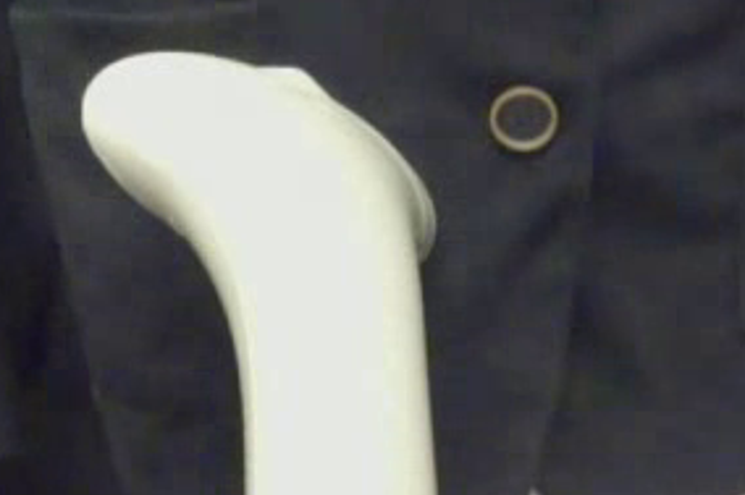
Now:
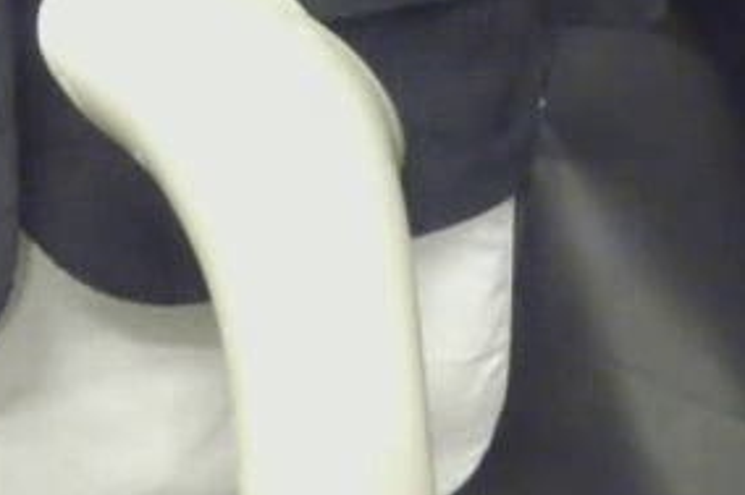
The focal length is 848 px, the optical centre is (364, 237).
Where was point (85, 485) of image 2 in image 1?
out of view
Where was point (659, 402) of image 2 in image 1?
out of view
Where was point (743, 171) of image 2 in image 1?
out of view
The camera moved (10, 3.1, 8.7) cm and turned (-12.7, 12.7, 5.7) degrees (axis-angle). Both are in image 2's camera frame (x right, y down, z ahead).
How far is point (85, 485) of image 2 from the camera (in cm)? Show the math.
Same point in image 1: out of view, so can't triangulate
Depth by eye ≈ 31.7 cm
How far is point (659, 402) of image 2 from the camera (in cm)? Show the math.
Same point in image 1: out of view, so can't triangulate
Depth by eye ≈ 80.7 cm
